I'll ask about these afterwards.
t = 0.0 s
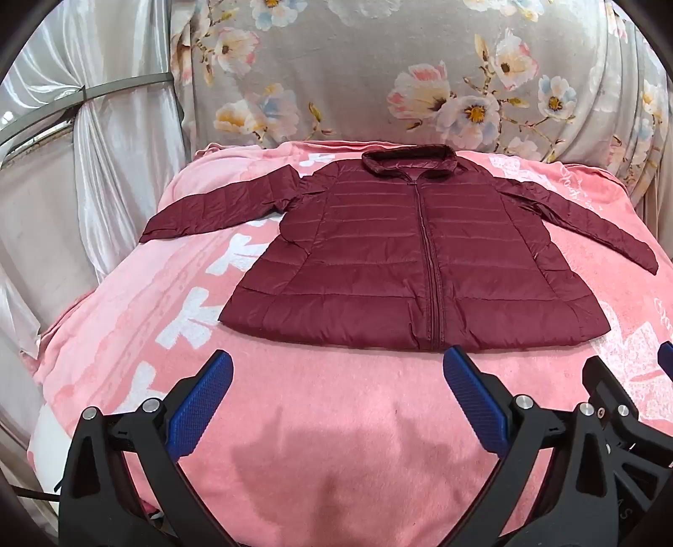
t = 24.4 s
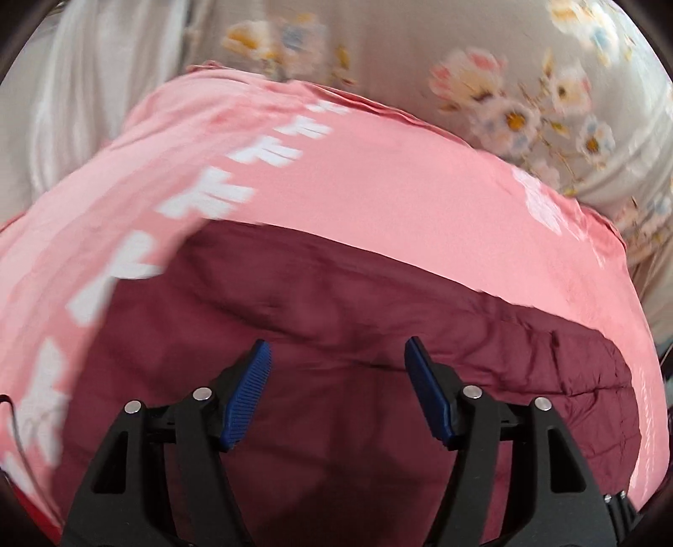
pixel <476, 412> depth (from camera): 61 mm
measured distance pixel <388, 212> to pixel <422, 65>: 441 mm
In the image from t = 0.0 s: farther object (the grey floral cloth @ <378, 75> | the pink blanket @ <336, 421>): The grey floral cloth
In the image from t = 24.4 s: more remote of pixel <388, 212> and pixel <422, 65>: Pixel <422, 65>
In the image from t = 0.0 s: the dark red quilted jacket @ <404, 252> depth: 342 mm
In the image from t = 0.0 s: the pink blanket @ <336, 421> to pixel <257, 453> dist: 81 mm
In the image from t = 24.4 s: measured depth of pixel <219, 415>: 64 mm
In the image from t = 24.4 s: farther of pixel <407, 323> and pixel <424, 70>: Pixel <424, 70>
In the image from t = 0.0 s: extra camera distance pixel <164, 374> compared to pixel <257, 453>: 57 mm
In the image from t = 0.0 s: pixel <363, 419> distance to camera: 207 mm
